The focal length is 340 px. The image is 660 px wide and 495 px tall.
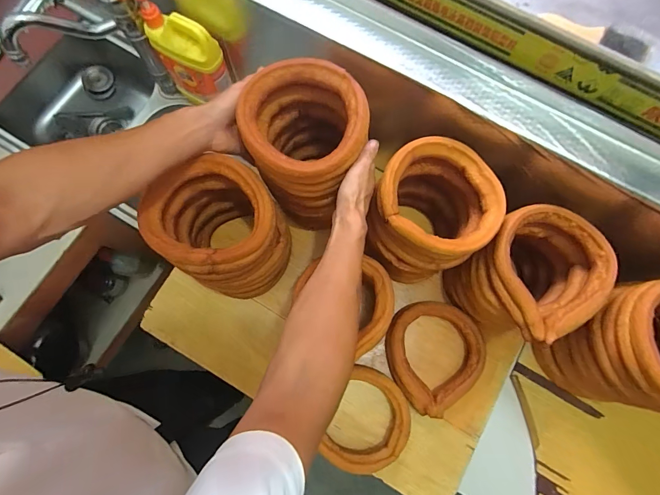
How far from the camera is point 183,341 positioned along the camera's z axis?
0.71 metres

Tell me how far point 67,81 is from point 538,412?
1565 mm

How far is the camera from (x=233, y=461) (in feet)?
0.78

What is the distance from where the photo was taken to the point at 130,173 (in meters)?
0.41

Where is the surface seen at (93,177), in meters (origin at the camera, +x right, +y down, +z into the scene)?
(-0.269, -0.079, 0.383)

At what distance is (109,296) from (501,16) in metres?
1.25

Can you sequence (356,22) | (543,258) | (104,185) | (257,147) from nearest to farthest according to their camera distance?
1. (104,185)
2. (257,147)
3. (356,22)
4. (543,258)

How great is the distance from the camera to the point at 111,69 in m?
1.07

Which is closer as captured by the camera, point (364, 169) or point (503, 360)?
point (364, 169)

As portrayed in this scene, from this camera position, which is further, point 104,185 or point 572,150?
point 572,150

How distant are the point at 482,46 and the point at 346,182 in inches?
11.11

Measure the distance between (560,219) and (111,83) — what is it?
1.28 m

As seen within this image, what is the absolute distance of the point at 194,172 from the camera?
53.1 centimetres

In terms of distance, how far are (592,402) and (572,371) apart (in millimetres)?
173

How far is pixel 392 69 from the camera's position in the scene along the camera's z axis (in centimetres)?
51.9

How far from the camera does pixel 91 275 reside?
1058mm

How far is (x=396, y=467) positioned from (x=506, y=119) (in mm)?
654

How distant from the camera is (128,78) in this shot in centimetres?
107.9

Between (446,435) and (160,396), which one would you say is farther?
(160,396)

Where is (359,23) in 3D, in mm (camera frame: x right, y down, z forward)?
(48, -359, 539)

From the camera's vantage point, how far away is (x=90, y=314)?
42.55 inches

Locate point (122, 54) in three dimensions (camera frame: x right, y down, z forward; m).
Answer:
(-0.651, -0.605, 1.053)

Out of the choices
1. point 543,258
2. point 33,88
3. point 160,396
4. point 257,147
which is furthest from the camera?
point 33,88
